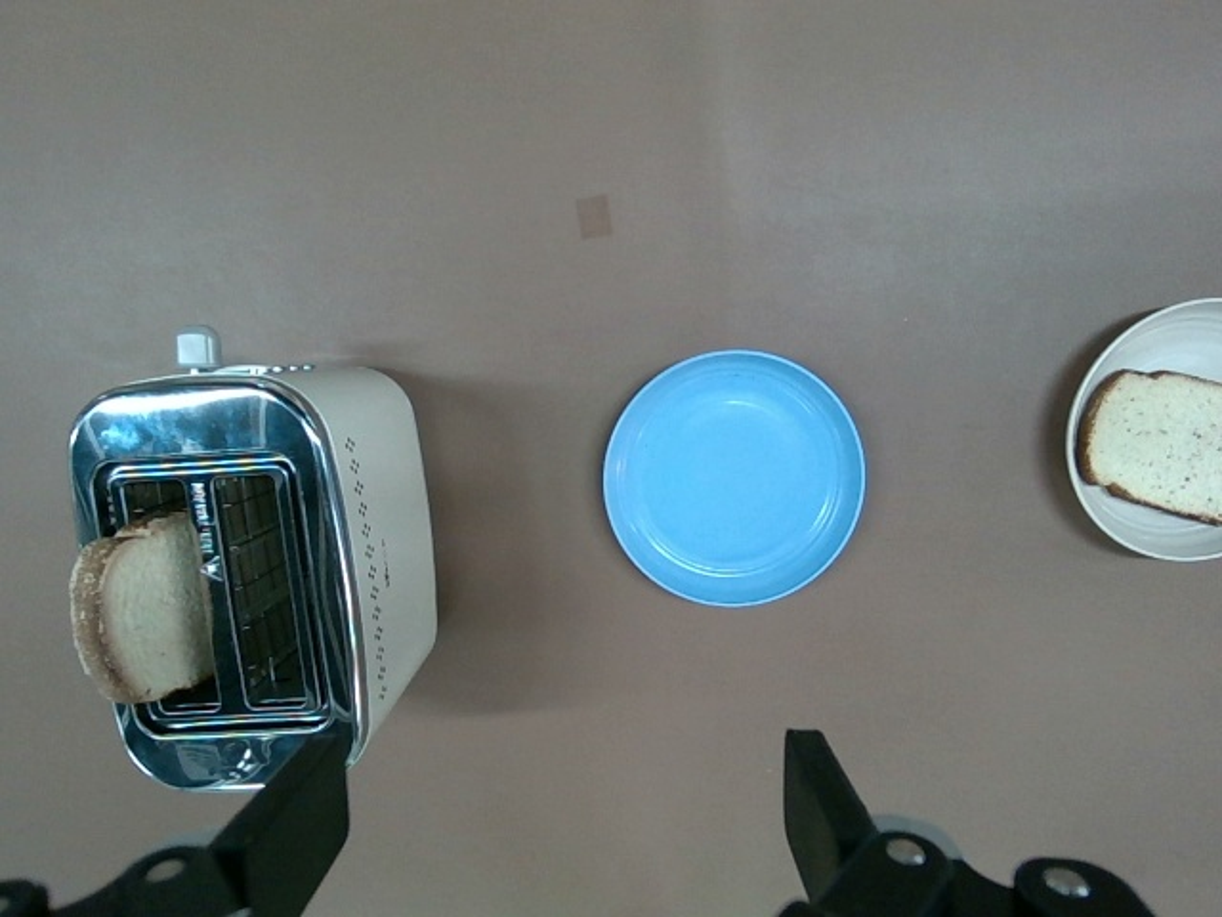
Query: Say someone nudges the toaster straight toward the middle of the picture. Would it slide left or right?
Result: right
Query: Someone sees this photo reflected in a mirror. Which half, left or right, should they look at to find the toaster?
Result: right
